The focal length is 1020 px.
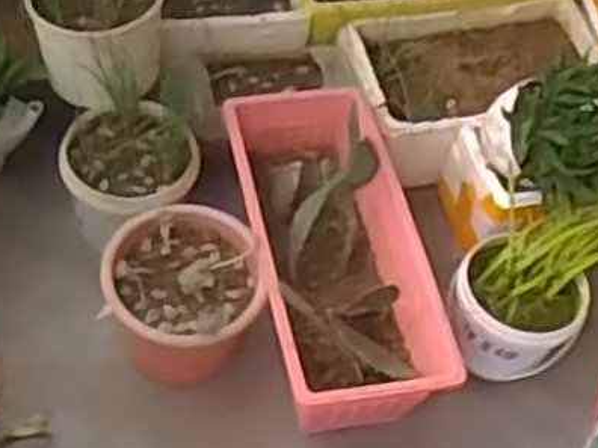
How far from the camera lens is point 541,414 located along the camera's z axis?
4.672 feet

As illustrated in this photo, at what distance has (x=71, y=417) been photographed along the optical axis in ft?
4.345

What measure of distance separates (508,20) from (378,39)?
0.735 ft

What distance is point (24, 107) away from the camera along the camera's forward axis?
142.4 centimetres

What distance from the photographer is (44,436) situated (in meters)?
1.301

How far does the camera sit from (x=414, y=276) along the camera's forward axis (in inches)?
52.29

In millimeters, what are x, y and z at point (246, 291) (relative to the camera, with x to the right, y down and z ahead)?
(-69, 89, 1326)

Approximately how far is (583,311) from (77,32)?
2.486ft

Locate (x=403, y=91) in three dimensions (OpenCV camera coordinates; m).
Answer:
(0.150, -0.193, 1.523)

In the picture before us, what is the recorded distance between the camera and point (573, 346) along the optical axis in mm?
1388

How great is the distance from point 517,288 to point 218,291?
0.387 metres

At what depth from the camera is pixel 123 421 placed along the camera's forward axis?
4.328 feet

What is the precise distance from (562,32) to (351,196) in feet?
1.590

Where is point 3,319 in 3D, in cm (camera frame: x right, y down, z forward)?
(-42.1, 13.5, 141.3)

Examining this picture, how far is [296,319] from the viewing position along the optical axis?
51.81 inches

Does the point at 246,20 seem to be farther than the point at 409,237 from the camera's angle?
Yes

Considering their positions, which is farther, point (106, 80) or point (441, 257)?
point (441, 257)

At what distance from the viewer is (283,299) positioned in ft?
4.114

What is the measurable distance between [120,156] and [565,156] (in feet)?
1.912

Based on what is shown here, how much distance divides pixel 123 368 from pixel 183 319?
0.156 metres
